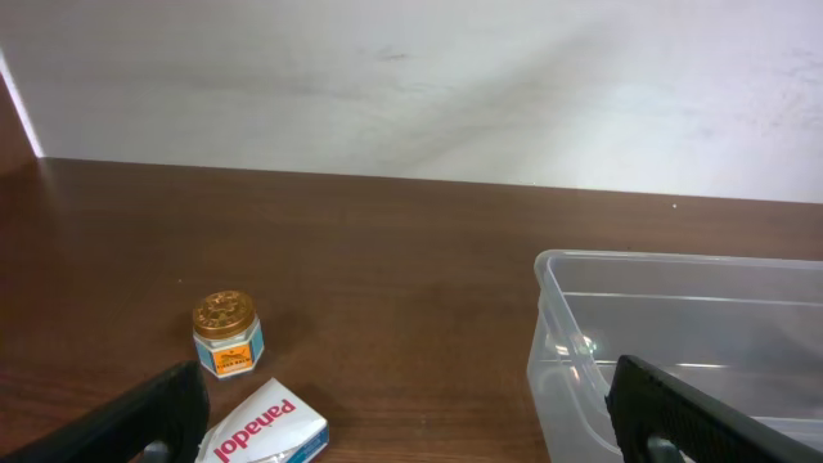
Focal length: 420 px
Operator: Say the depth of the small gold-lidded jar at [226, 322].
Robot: About 0.272 metres from the camera.
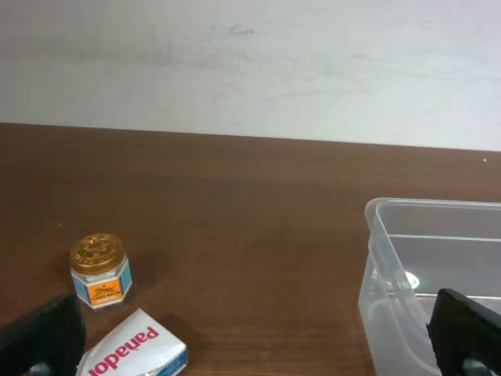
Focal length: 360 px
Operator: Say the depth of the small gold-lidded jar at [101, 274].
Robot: About 0.272 metres from the camera.
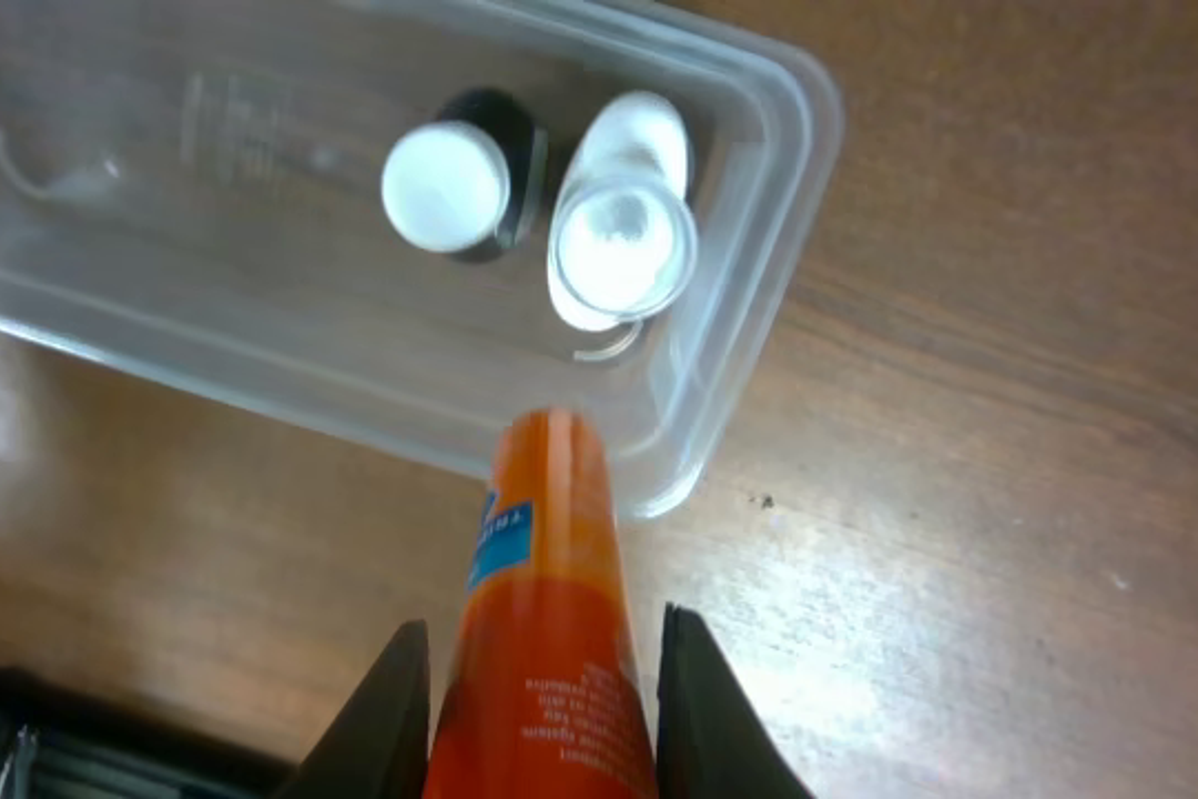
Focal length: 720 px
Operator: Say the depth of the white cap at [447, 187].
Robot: About 0.174 metres from the camera.
